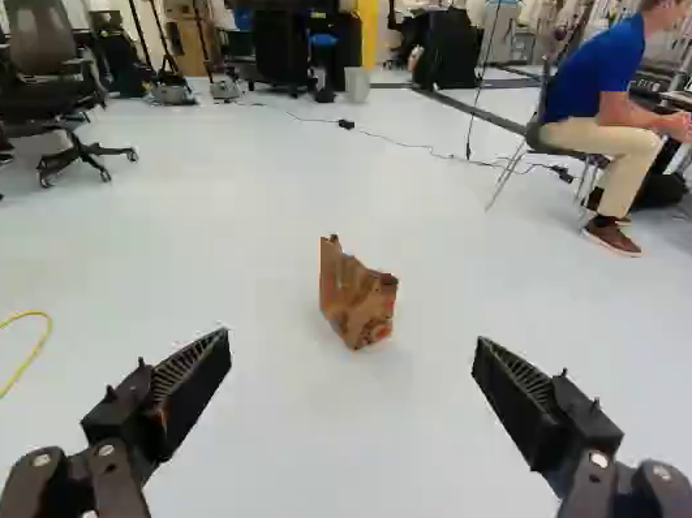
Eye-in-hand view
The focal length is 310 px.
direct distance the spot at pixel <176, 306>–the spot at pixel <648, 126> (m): 2.39
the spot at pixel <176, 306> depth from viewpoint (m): 1.34
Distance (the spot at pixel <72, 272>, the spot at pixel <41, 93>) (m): 1.19
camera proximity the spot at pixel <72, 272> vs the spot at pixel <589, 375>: spot at pixel <589, 375>
